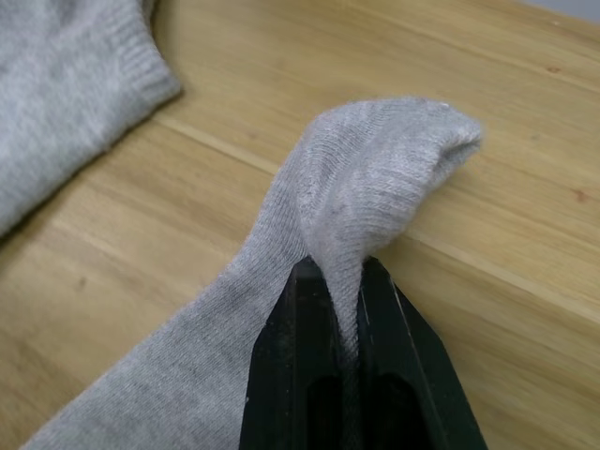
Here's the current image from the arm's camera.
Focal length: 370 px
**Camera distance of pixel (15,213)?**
About 11.5 cm

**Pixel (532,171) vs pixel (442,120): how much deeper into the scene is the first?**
About 3.7 cm

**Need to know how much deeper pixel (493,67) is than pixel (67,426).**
About 5.2 cm

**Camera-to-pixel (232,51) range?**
About 14.0 cm

